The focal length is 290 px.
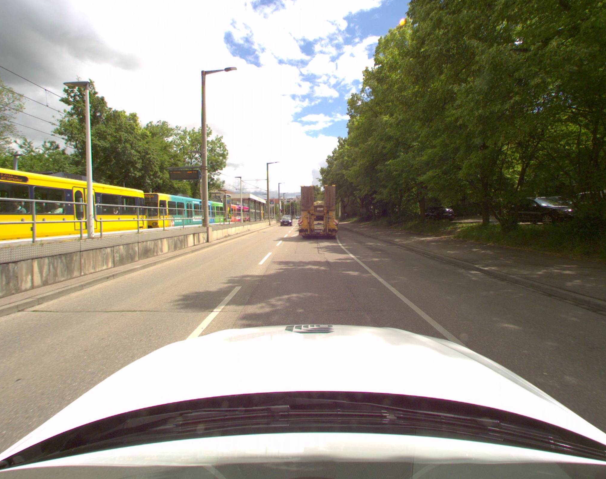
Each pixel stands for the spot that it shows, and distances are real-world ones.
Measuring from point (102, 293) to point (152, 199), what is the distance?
59.7ft

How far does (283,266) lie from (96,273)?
4.73 metres

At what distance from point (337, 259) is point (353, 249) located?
3.18 meters

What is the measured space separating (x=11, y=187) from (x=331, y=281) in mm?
15436

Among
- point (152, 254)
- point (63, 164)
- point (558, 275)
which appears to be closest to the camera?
point (558, 275)

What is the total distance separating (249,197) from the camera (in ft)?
93.8

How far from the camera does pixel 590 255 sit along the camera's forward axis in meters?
8.12

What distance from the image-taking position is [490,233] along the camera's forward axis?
1287 centimetres

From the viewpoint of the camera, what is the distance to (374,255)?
36.7 ft

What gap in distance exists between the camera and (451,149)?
37.7 ft

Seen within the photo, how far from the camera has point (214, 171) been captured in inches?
2020

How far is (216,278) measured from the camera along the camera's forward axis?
721cm

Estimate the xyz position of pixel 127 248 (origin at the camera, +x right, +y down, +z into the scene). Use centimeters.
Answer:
(-527, 24, 882)

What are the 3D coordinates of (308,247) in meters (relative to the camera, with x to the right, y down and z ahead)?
(0.27, 0.36, 14.02)

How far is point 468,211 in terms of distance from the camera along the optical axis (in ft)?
97.1

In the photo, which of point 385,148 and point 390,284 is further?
point 385,148

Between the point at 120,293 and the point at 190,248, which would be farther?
the point at 190,248

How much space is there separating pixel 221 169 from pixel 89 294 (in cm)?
4812

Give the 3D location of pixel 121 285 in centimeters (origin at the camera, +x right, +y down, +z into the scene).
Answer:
(-399, 98, 655)

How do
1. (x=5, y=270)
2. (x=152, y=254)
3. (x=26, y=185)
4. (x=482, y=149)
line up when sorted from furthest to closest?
(x=26, y=185)
(x=152, y=254)
(x=482, y=149)
(x=5, y=270)

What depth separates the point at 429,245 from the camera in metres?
12.9

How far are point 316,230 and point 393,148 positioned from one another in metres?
7.22

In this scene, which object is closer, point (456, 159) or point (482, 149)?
point (482, 149)
